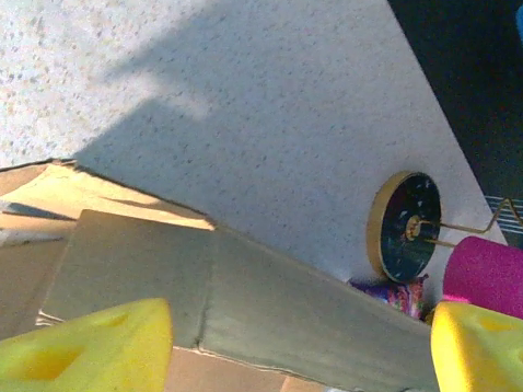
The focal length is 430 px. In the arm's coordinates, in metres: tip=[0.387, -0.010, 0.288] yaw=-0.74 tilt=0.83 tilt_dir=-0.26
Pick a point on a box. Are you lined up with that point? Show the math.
Box: pixel (257, 314)
Going straight down, the gripper lands at: (136, 238)
Offset right in the picture ~ 0.031 m
Offset up in the picture ~ -0.030 m
Picture right, in the arm's axes = (cos(yaw), sin(yaw)) = (cos(-0.74), sin(-0.74)) = (0.738, -0.674)
Picture up, in the arm's axes = (-sin(yaw), cos(yaw)) = (0.674, 0.738)
Move = offset right * picture right + offset up * picture up = 0.031 * (0.738, -0.674) + (-0.030) * (0.674, 0.738) = (0.003, -0.043) m
New position = tip + move = (0.387, -0.010) + (0.003, -0.043) = (0.390, -0.053) m
Length of the move = sqrt(0.003**2 + (-0.043)**2) = 0.043 m
Lined up (within 0.02 m)? 0.043 >= 0.02, so no
